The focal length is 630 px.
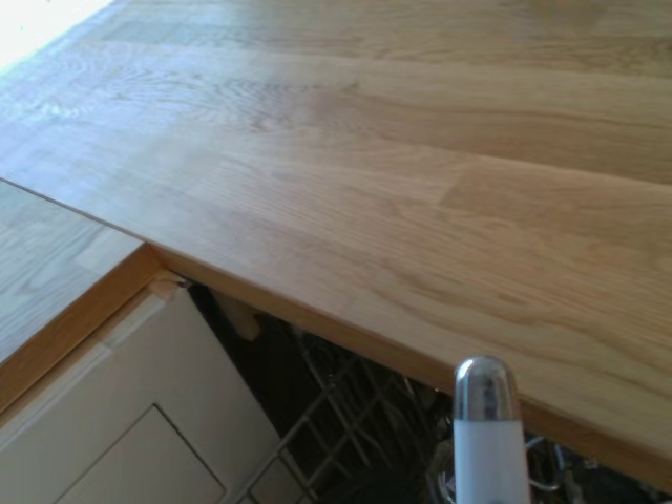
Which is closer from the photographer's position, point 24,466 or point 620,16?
point 24,466

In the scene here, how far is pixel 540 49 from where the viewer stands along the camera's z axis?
480mm

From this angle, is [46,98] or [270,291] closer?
[270,291]

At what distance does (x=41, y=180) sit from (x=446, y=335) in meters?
0.443

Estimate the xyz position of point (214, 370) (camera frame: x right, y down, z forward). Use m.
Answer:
(-0.101, 0.089, 0.490)

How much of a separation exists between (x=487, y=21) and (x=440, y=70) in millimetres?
83

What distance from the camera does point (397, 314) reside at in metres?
0.319

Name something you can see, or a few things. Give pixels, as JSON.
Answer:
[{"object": "metal end cap", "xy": [486, 392]}]

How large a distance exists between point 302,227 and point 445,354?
14.7 cm

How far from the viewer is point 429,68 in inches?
20.10

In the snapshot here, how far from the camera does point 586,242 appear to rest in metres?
0.317

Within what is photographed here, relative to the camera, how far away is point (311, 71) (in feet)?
1.892

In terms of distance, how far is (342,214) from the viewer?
0.397 meters

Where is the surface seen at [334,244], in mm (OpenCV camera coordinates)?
(-6, -7, 378)

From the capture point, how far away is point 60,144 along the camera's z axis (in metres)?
0.630

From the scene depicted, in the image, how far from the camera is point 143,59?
0.747m

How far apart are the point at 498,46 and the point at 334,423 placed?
33.3 centimetres

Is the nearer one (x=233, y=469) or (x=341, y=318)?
(x=341, y=318)
